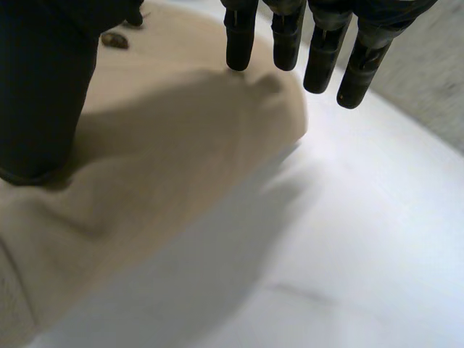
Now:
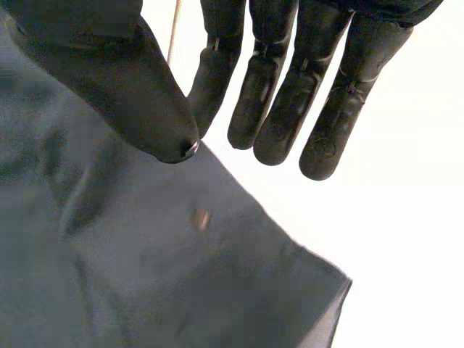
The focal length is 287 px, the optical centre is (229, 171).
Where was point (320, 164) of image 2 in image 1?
moved
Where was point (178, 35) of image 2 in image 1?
out of view
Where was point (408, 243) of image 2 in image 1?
[376, 130]
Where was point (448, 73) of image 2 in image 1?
out of view
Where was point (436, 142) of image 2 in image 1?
[433, 48]
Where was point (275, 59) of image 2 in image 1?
moved
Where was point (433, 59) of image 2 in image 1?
out of view
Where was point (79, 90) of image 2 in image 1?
on the gripper
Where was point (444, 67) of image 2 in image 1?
out of view
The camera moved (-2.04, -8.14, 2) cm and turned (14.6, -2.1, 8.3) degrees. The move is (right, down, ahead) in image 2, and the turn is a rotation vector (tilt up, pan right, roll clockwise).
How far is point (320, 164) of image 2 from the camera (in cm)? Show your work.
Same point in image 1: it moved, so can't triangulate
Depth by eye: about 12.2 cm
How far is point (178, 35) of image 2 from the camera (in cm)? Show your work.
Same point in image 1: out of view, so can't triangulate
Depth by eye: about 81.4 cm
